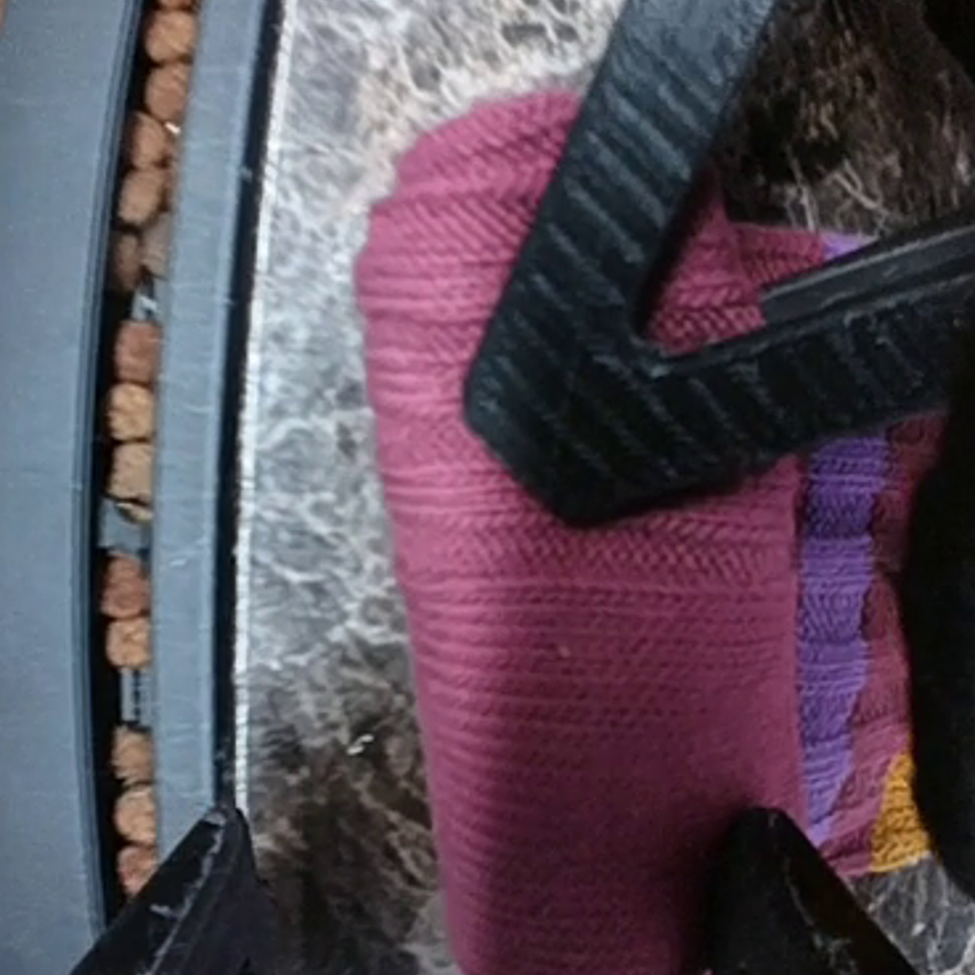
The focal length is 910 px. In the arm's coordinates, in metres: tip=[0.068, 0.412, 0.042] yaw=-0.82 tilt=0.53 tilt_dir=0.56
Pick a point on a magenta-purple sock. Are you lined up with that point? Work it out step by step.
Magenta-purple sock: at (578, 676)
Going straight down, the gripper lands at: (491, 850)
Error right in the picture ≈ 0.009 m
Error up in the picture ≈ 0.018 m
Picture right, in the arm's axes = (cos(yaw), sin(yaw)) = (cos(-0.82), sin(-0.82)) = (0.682, -0.731)
Picture up, in the arm's axes = (-sin(yaw), cos(yaw)) = (0.731, 0.682)
Move = error right × picture right + error up × picture up = 0.009 × (0.682, -0.731) + 0.018 × (0.731, 0.682) = (0.019, 0.006) m
New position = tip + move = (0.068, 0.412) + (0.019, 0.006) = (0.087, 0.418) m
Length of the move = √(0.019² + 0.006²) = 0.01992 m
Lined up (within 0.02 m)? 0.01992 < 0.02, so yes
